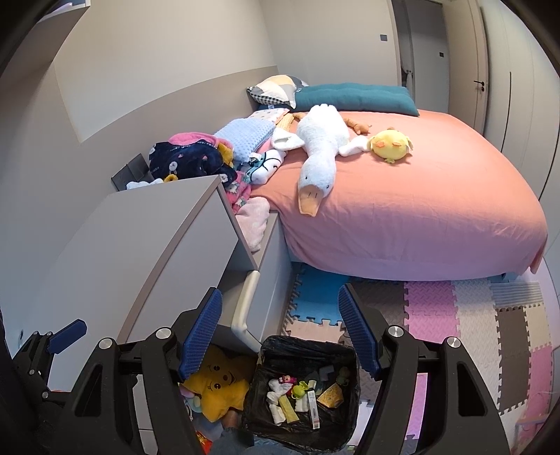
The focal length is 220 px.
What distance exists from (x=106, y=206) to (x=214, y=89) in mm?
1026

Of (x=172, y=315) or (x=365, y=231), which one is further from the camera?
(x=365, y=231)

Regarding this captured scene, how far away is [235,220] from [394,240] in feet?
1.980

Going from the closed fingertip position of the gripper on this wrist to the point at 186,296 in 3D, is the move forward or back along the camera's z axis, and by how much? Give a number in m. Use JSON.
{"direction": "forward", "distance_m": 0.207}

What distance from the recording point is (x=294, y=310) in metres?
0.968

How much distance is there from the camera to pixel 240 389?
0.682 metres

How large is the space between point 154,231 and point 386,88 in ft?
6.820

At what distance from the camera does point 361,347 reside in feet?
0.270

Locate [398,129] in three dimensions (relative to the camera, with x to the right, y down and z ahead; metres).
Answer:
(0.773, -0.690, 1.123)

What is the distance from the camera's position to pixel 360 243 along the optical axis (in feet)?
2.631

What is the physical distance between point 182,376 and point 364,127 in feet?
4.483

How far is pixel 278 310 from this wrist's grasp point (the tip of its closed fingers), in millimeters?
779

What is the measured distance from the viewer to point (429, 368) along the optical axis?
0.204 feet

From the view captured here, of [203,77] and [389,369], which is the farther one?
[203,77]

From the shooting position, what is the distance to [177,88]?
2.591 feet

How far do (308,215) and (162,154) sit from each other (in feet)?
1.863

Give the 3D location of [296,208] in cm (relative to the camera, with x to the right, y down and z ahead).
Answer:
(6.1, -9.7, 77.7)

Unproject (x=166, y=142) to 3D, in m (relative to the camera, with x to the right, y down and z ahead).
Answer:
(-0.421, -0.345, 0.666)

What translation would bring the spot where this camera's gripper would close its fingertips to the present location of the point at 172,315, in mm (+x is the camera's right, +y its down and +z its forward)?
(-174, 91, 167)

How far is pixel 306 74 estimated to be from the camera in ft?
6.962

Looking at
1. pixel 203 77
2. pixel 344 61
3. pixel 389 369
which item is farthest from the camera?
pixel 344 61

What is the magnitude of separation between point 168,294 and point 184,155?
50.4 cm

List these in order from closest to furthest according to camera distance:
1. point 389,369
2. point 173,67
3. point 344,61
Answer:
1. point 389,369
2. point 173,67
3. point 344,61

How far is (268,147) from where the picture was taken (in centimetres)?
96.1

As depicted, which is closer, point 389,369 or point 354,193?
point 389,369

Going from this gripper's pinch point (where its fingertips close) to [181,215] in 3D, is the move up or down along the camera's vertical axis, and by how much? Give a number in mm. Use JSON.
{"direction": "up", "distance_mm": 70}

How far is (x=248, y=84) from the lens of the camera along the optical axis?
58.34 inches
